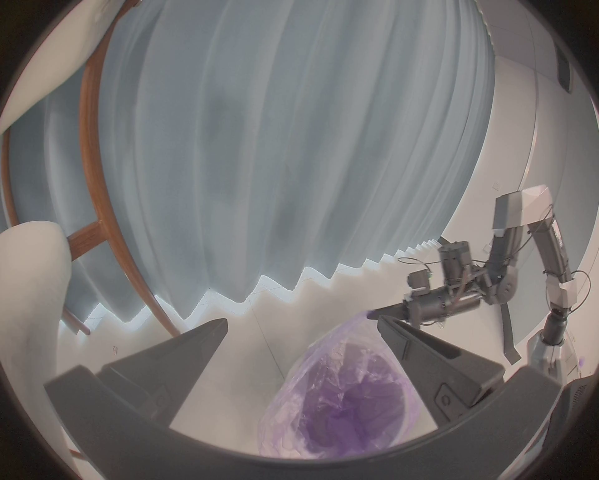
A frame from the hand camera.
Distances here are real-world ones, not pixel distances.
distance between the point at column 421, row 255 and the point at column 165, row 143 = 163 cm
nearest to cam (the point at column 255, row 298|the point at column 421, row 255) = the point at column 255, row 298
measured distance the point at column 284, row 349 to the point at column 170, row 155 = 57 cm
the point at column 170, row 155 camera range = 22 cm
farther object (the point at column 165, row 143 | the point at column 284, row 349) = the point at column 284, row 349
depth of the point at column 332, row 125 = 34 cm
the point at column 255, row 298 distance from the point at column 332, row 125 = 60 cm
